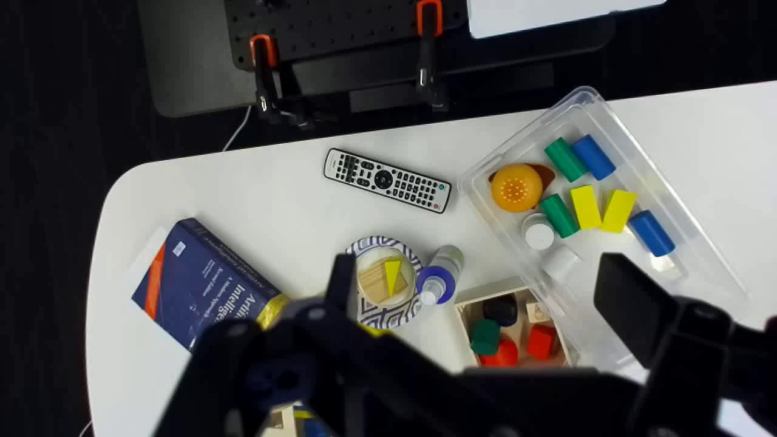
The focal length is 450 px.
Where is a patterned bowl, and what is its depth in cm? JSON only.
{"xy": [370, 244], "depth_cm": 70.0}
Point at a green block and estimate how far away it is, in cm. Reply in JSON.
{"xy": [485, 338], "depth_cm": 63.1}
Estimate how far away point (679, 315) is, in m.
0.116
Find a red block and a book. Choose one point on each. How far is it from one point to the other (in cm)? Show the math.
Red block: pixel (542, 342), depth ≈ 66.3 cm
Book: pixel (209, 285), depth ≈ 75.3 cm
Gap across the image ≈ 53.7 cm
Depth gap = 75.3 - 66.3 = 9.0 cm
Straight-line distance = sqrt(gap across the image^2 + depth gap^2) = sqrt(53.7^2 + 9.0^2) = 54.4 cm
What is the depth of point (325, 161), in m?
0.715
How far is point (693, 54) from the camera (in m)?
1.152
